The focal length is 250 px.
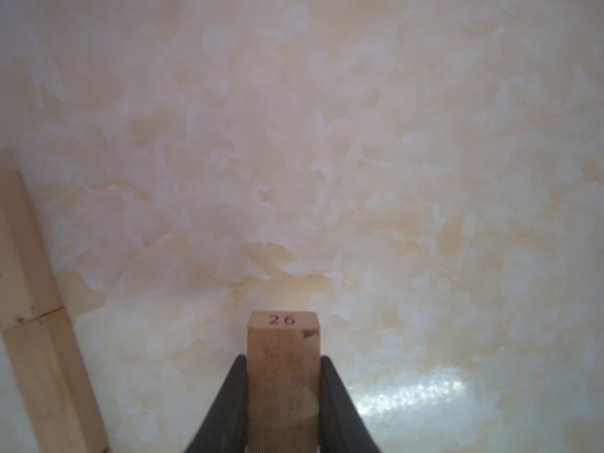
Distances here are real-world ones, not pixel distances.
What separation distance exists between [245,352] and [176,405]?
48 millimetres

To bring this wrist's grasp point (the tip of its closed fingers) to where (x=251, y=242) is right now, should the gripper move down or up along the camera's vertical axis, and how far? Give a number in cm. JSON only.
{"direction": "up", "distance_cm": 4.1}

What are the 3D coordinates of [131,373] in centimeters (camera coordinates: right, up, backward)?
(-9.5, -7.6, -13.4)

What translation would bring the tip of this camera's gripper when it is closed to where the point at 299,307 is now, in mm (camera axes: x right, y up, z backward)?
(5, 8, -44)

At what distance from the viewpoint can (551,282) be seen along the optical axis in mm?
147

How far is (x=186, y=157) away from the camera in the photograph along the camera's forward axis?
0.133 metres

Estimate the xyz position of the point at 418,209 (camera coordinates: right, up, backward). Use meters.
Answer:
(0.062, 0.009, -0.142)

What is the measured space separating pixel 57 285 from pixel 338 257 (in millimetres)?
156

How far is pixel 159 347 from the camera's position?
0.442 ft

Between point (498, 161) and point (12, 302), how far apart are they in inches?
10.31

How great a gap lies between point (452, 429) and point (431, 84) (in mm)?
176

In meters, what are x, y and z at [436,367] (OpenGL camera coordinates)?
(0.073, -0.072, -0.145)

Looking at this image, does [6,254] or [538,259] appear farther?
[538,259]

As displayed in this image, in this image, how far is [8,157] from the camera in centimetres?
12.7

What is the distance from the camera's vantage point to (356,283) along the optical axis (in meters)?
0.141

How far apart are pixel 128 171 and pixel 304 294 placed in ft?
0.377

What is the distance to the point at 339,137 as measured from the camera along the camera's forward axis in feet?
0.454

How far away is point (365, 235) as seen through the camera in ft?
0.461

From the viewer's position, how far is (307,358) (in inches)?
3.23

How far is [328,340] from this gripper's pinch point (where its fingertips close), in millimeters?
50

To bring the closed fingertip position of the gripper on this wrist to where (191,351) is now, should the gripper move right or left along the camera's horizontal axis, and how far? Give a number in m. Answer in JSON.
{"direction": "left", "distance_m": 0.054}

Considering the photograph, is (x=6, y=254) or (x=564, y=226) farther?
(x=564, y=226)

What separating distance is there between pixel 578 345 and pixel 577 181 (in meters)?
0.083

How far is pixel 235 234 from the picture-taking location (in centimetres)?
13.6
